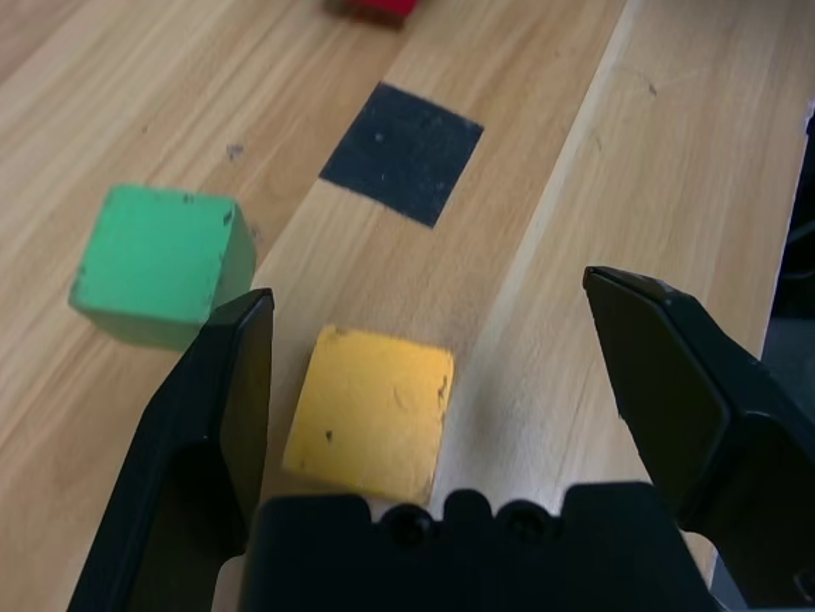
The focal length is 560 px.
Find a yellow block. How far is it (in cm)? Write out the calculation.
Position in the image: (367, 428)
Edges: (301, 400), (442, 428)
Size in pixels = sqrt((442 - 301)^2 + (428 - 400)^2) = 144 px
Real size: about 3.8 cm
Distance from the camera = focal length * real size / size in pixels = 560 * 3.8 / 144 = 14.8 cm
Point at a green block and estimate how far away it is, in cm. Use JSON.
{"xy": [169, 257], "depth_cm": 16.3}
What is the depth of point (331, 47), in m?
0.242
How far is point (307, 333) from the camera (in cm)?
19.3
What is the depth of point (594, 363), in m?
0.192
